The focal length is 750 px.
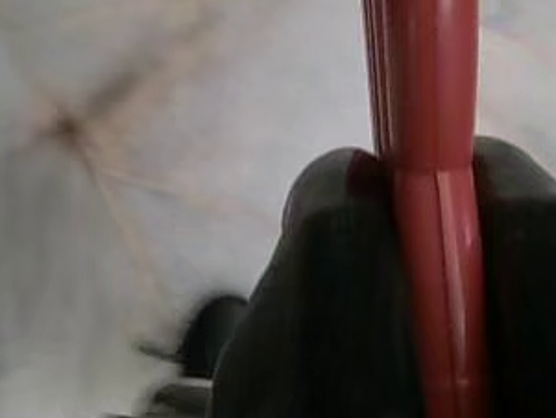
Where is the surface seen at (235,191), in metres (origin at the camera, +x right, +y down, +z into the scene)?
(-0.036, -0.016, 0.643)

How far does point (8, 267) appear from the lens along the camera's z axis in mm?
643

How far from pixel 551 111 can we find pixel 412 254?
0.64 meters

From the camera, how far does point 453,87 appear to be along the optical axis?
0.07 meters

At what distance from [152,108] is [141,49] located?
0.05m

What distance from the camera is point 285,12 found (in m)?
0.64

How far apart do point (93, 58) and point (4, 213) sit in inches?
5.99

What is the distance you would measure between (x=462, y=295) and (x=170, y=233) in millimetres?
587

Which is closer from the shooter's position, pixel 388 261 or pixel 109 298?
pixel 388 261

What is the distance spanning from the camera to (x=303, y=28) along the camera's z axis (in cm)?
63.6

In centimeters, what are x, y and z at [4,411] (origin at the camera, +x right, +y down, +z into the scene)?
(-22.9, 16.8, 64.9)

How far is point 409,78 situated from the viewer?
0.222ft

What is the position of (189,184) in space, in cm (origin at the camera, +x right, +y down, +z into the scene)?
(-7.5, -2.2, 64.2)

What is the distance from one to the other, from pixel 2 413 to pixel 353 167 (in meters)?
0.64

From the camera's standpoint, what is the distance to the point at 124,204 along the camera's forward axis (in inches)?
25.29

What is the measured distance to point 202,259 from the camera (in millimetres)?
646

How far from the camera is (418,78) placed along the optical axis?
67mm

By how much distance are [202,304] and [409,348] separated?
599 mm

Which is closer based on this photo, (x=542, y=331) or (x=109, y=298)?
(x=542, y=331)

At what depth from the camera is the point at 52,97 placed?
63.6 centimetres
